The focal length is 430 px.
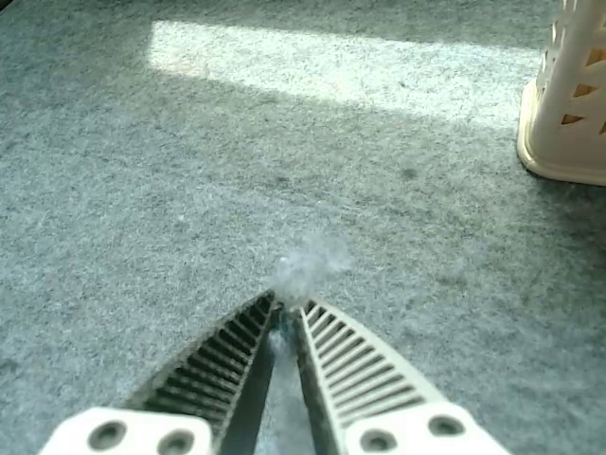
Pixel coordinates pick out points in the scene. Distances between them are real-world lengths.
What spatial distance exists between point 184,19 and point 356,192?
22.6 cm

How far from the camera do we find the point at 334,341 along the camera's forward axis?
0.343 feet

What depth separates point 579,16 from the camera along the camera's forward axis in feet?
0.50

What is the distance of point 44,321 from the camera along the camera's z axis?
0.21m

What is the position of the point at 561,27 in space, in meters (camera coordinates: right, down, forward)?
(0.104, -0.080, 0.171)

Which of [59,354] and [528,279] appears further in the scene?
[59,354]

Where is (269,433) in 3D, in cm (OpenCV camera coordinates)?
(-1.3, 8.1, 16.8)

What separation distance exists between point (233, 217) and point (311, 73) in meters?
0.12

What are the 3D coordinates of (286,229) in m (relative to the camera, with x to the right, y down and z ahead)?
(-0.008, 0.001, 0.218)

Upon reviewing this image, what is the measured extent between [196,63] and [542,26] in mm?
228

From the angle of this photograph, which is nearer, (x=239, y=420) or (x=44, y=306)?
(x=239, y=420)

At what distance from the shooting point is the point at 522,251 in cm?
19.0

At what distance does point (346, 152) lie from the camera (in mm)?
238

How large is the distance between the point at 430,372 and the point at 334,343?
0.09 metres

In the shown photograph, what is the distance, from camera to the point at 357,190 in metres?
0.22

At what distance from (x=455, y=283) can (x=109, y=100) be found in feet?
0.85

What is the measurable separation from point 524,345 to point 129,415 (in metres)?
0.15

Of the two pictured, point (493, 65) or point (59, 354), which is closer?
point (59, 354)

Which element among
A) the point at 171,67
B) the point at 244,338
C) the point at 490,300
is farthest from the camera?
the point at 171,67

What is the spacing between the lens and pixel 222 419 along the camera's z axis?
82mm

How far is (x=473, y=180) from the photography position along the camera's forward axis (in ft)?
0.70

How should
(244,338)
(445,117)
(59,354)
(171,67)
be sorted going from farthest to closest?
1. (171,67)
2. (445,117)
3. (59,354)
4. (244,338)

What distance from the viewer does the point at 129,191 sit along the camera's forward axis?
252 mm
